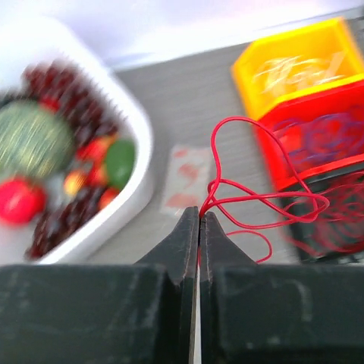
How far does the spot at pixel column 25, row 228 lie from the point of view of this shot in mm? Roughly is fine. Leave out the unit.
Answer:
496
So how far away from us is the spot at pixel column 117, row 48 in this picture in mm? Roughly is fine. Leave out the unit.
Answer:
595
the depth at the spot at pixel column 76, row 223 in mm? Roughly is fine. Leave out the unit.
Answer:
436
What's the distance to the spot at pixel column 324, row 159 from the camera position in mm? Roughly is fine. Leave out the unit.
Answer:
464
